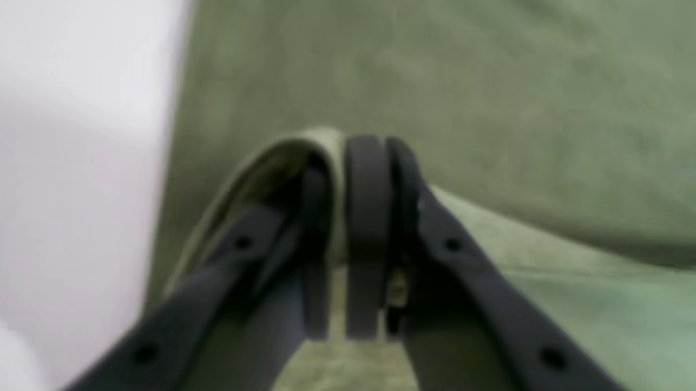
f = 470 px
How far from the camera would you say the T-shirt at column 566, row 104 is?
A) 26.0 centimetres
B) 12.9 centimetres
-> A
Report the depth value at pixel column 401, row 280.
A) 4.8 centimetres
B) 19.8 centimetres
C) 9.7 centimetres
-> C
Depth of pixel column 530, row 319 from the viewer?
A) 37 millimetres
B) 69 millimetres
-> B
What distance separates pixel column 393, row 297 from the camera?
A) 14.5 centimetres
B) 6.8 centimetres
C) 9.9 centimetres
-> C
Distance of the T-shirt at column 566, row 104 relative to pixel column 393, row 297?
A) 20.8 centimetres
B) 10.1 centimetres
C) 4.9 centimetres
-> A
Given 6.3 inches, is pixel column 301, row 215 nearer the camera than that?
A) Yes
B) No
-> A
